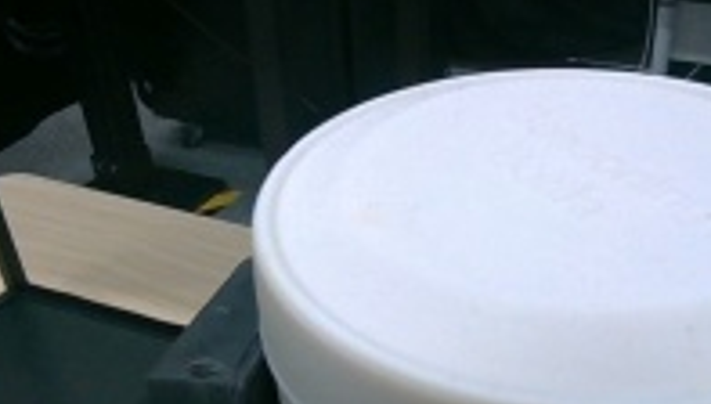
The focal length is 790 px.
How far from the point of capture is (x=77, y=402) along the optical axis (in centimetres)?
44.7

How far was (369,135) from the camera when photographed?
0.268ft

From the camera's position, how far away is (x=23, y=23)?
5.990 ft

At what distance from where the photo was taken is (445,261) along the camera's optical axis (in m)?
0.06

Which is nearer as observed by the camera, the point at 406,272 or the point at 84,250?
the point at 406,272

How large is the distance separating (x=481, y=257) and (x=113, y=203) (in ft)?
2.07

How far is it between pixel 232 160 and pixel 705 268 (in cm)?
217.2

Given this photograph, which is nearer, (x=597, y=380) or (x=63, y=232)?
(x=597, y=380)

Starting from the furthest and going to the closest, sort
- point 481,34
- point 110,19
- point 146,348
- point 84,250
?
point 481,34 > point 110,19 > point 84,250 > point 146,348

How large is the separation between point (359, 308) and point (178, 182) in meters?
2.08

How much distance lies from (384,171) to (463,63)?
2524mm

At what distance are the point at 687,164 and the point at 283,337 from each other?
0.135ft

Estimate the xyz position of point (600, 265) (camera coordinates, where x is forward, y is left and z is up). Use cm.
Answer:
(6.1, -2.0, -0.5)

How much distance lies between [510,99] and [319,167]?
2.4 centimetres

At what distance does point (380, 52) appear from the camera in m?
2.02

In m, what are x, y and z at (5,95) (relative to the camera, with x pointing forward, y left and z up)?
(1.856, 0.749, 0.228)

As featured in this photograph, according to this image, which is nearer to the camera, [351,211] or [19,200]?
[351,211]

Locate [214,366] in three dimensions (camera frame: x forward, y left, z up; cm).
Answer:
(7.4, 1.2, -1.5)

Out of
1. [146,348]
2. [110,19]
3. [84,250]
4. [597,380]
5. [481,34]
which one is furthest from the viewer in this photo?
[481,34]

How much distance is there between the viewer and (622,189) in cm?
7.0

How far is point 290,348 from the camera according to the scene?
64 mm

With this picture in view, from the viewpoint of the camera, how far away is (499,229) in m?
0.07

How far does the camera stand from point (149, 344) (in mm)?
489
